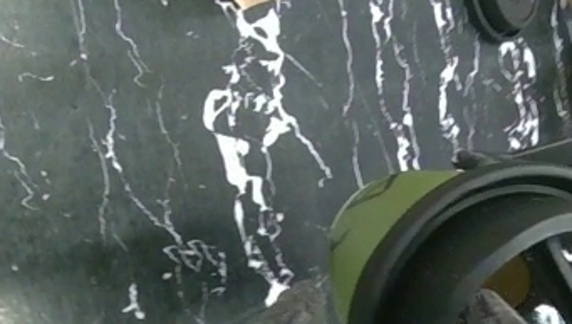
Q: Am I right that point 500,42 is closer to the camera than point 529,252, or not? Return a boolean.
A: false
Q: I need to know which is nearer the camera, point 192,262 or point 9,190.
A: point 9,190
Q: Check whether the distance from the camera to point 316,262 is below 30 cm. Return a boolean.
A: false
